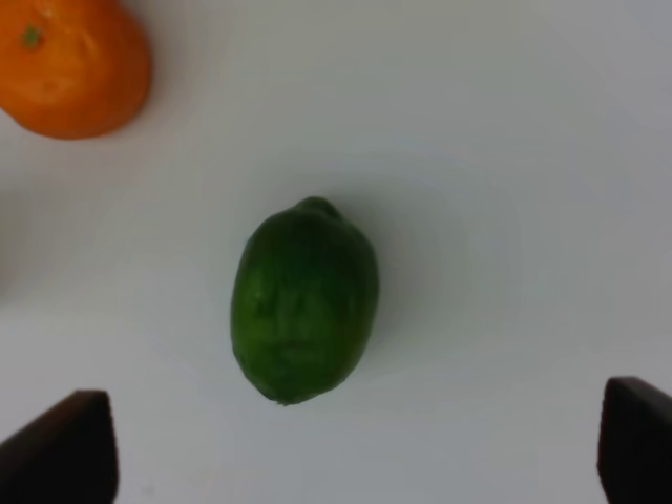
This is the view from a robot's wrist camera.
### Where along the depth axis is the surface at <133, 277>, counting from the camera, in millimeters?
322 millimeters

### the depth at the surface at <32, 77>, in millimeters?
277 millimeters

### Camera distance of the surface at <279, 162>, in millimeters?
315 millimeters

